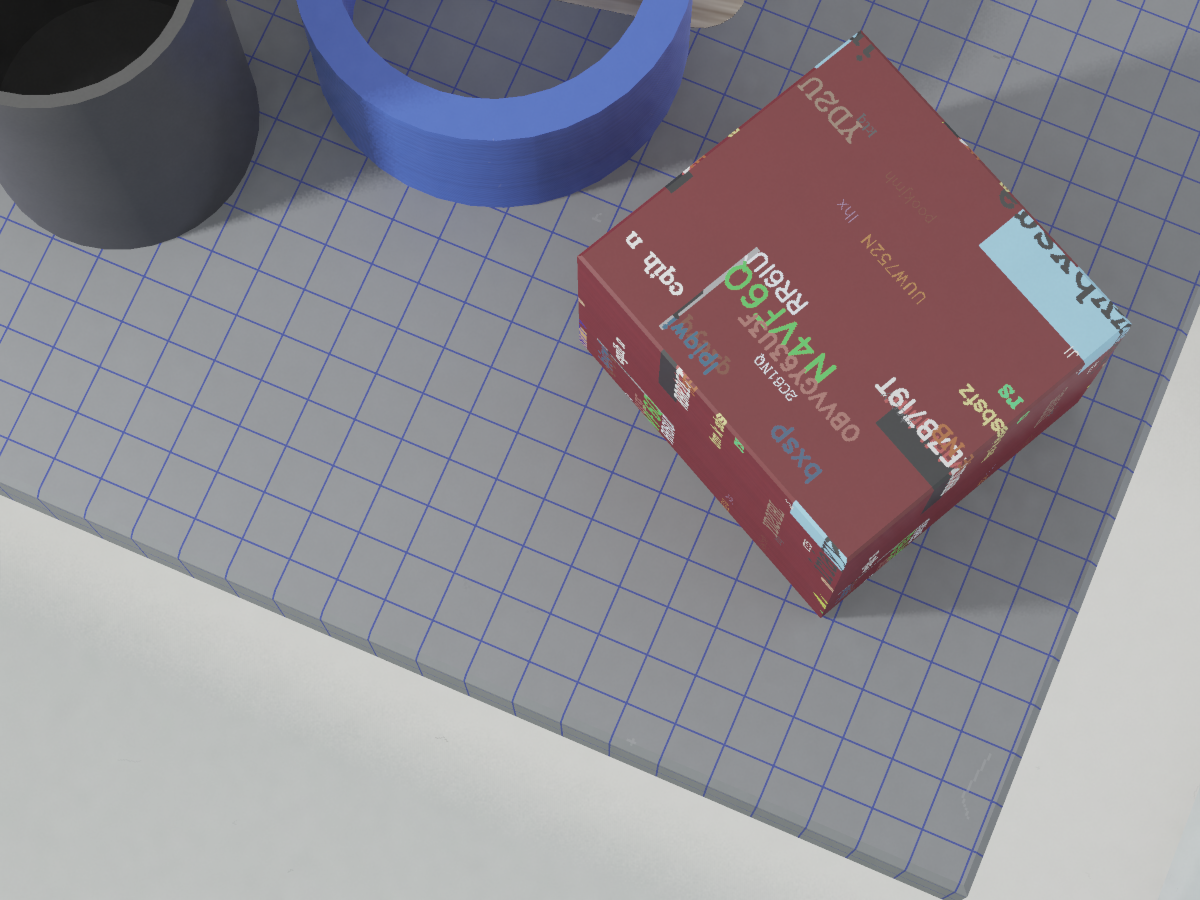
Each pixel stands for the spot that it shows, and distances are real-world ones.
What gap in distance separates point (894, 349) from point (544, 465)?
0.346 ft

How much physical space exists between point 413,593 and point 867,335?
0.436 feet

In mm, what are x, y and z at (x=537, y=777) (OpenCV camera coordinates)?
(-32, 169, 1350)

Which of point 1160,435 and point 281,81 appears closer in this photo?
point 281,81

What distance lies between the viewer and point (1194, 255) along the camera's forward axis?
0.653 m

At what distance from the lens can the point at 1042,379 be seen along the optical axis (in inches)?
22.56

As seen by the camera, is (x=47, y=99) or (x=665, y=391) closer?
(x=47, y=99)

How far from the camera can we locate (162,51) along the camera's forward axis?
561mm

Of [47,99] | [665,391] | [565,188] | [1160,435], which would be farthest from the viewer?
[1160,435]

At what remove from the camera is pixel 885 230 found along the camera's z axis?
0.581m

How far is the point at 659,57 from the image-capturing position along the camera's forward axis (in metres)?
0.614

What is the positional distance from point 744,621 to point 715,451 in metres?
0.052

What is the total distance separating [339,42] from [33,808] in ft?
2.681

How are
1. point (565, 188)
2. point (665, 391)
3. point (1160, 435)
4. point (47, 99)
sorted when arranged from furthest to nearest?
point (1160, 435) → point (565, 188) → point (665, 391) → point (47, 99)

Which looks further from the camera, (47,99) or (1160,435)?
(1160,435)

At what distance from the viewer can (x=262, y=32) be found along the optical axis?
667mm

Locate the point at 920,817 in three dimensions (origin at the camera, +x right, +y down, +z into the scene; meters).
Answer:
(0.076, 0.087, 0.620)

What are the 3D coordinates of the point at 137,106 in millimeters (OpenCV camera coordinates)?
(-101, -75, 573)

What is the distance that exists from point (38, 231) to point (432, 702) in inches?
28.78

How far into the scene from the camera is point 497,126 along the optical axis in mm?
610

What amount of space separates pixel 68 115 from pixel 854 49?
0.576 ft

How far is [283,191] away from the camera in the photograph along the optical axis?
0.657m

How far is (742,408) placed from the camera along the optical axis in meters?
0.572
